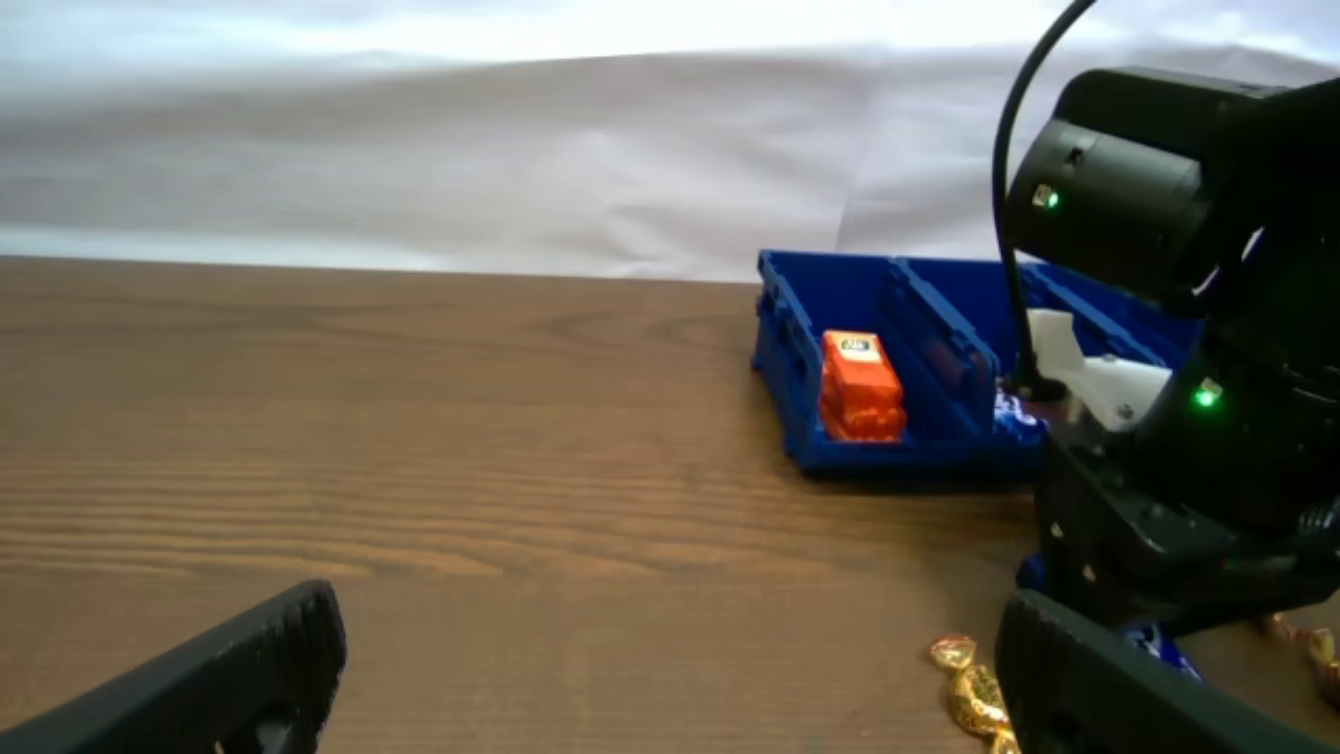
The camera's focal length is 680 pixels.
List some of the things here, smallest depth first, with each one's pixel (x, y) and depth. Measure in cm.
- gold wrapped candy: [974, 696]; 27.3 cm
- blue plastic bin: [945, 325]; 40.2 cm
- orange package: [861, 392]; 40.6 cm

